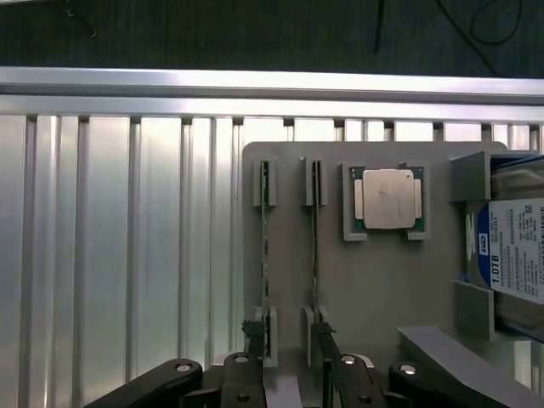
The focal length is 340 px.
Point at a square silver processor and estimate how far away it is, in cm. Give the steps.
Location: (392, 195)
Endpoints: (388, 169), (388, 229)
Span in the image = 229 - 169 = 60 px
Actual span ≈ 4.3 cm
Depth = focal length · actual span / span in the image = 340 · 4.3 / 60 = 24.4 cm
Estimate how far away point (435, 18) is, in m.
1.151
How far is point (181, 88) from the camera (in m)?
0.261
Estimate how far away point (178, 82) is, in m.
0.260
